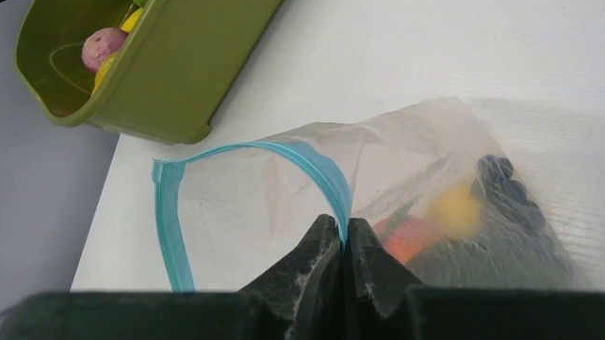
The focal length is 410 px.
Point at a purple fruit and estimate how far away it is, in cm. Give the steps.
Pixel: (106, 40)
Edge pixels: (84, 62), (119, 28)
Apparent span = sqrt((119 - 84)^2 + (62 - 28)^2) = 49 px
Real span ≈ 6.8 cm
Distance from the camera = focal length * real span / apparent span = 410 * 6.8 / 49 = 56.9 cm
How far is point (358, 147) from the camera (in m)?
0.429
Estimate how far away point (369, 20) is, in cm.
47.8
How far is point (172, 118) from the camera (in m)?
0.502
